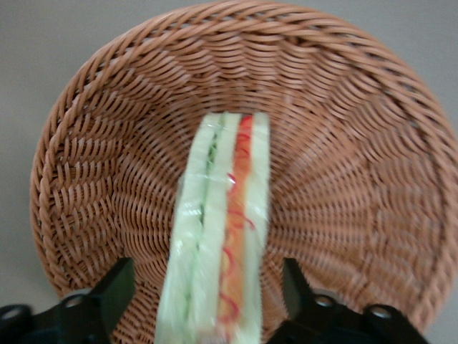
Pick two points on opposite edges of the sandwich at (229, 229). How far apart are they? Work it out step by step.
Real size ≈ 5.0 cm
Endpoints: (173, 226), (267, 231)
Size in pixels = √((267 − 173)² + (231 − 226)²) = 94 px
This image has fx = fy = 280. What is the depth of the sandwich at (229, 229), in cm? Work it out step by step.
Distance = focal length × real size ÷ size in pixels = 280 × 5.0 ÷ 94 = 14.9 cm
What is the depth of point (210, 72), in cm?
19.2
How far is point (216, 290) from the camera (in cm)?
12.9
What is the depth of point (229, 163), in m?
0.163
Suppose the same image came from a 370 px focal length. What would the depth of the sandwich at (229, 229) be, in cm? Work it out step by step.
Distance = focal length × real size ÷ size in pixels = 370 × 5.0 ÷ 94 = 19.7 cm
